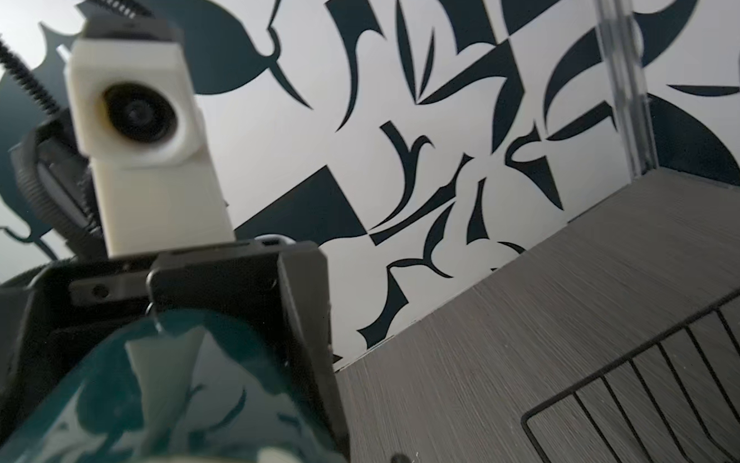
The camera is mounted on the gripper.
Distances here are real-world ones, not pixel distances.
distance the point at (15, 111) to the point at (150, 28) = 56.4cm
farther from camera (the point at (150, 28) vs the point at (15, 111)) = the point at (15, 111)
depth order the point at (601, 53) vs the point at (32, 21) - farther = the point at (601, 53)
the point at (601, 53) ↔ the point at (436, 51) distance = 27.4cm
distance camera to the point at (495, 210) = 69.0cm
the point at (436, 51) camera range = 57.9cm
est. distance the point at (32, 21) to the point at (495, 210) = 71.9cm
